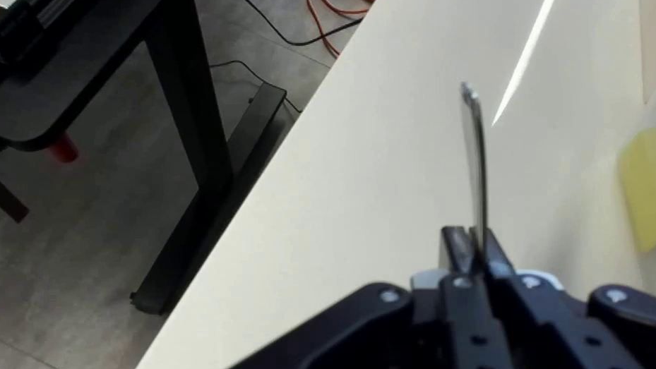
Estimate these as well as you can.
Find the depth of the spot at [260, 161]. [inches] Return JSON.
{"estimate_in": 49.1}
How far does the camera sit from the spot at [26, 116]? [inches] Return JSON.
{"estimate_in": 15.3}
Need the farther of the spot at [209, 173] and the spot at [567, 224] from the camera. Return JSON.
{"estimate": "spot at [209, 173]"}
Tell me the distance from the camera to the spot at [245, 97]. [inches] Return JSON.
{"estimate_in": 52.4}
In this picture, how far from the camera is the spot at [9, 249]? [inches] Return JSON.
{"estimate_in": 44.2}
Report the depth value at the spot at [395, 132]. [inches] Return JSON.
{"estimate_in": 11.2}
